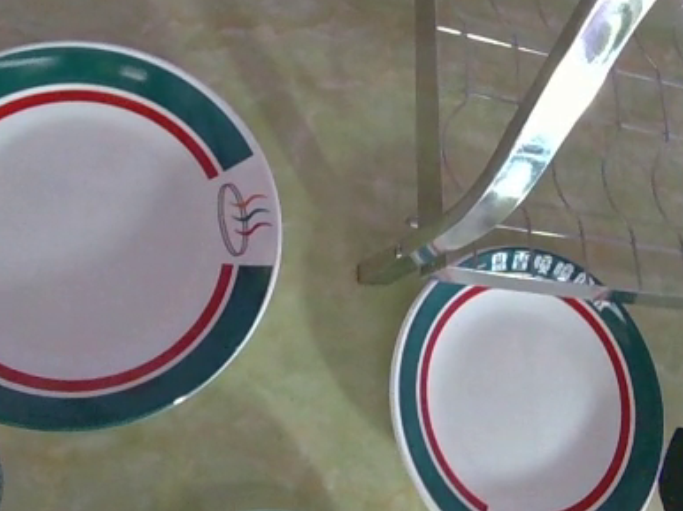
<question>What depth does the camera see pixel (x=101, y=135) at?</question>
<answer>From the viewpoint of this photo, pixel (x=101, y=135) is 37.0 centimetres away.</answer>
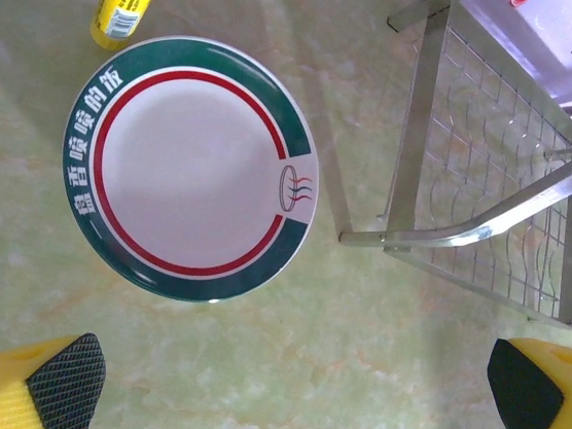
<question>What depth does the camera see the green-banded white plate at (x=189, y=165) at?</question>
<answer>From the viewpoint of this photo, the green-banded white plate at (x=189, y=165) is 31.6 centimetres away.</answer>
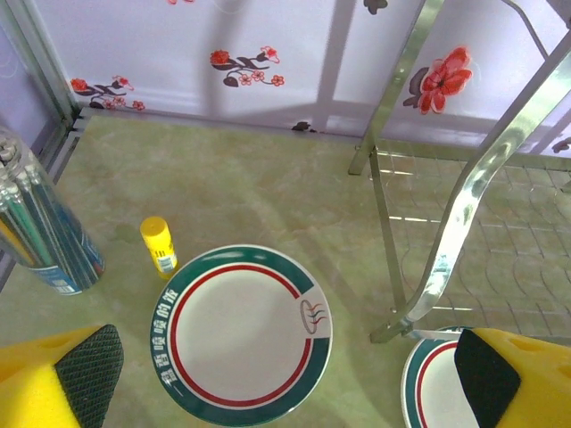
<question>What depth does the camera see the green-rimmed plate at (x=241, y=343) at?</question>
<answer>From the viewpoint of this photo, the green-rimmed plate at (x=241, y=343) is 39.5 centimetres away.</answer>
